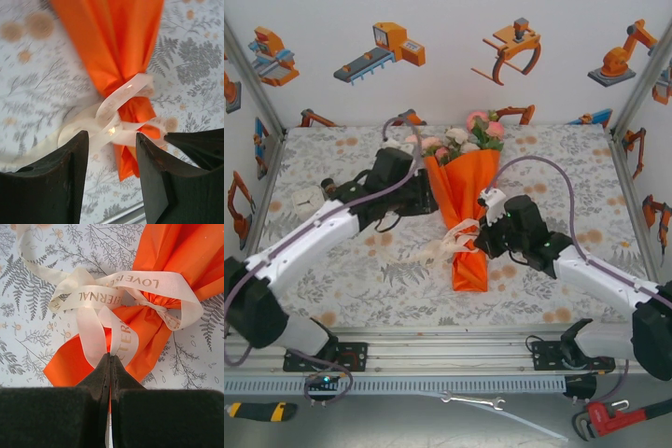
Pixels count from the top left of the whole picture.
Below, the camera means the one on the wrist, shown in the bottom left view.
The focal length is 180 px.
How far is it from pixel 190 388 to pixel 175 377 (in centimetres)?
2.2

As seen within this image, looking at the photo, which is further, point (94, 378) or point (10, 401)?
point (94, 378)

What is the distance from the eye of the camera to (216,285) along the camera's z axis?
0.589ft

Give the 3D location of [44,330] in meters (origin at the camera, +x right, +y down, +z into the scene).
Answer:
(-0.104, -0.009, 0.283)

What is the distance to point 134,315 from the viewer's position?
0.654 ft

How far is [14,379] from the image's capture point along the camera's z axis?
0.291 metres

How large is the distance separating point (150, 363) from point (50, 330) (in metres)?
0.163

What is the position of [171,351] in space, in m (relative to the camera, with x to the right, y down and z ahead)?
(0.078, 0.020, 0.237)

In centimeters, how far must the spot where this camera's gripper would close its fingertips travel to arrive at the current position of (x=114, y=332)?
2.2

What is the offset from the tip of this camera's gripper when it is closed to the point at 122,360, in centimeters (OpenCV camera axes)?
(0.9, 0.2, 0.7)

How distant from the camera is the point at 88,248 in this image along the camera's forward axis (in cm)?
27.3

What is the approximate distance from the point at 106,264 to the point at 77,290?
8.8 centimetres

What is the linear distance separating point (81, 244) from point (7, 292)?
14.5 cm

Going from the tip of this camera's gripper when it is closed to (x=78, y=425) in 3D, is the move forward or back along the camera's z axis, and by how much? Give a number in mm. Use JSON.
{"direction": "back", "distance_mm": 116}

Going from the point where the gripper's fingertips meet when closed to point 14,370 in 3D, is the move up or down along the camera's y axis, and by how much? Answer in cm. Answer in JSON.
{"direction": "down", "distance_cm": 3.6}

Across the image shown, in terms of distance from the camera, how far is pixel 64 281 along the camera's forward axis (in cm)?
26.2

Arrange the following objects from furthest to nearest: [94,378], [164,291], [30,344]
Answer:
1. [30,344]
2. [164,291]
3. [94,378]

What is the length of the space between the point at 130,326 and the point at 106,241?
0.494 ft

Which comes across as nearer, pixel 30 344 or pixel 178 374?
pixel 178 374

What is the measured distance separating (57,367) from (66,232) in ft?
0.720

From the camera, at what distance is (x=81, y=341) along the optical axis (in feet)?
0.590

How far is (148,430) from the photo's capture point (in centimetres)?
3.0

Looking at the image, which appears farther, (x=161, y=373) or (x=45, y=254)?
(x=45, y=254)

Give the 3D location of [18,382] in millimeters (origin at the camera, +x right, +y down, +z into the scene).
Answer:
(-147, 73, 289)

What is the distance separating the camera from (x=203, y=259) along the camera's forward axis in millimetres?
167

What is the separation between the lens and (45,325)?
11.13 inches

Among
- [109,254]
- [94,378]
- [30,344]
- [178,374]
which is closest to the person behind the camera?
[94,378]
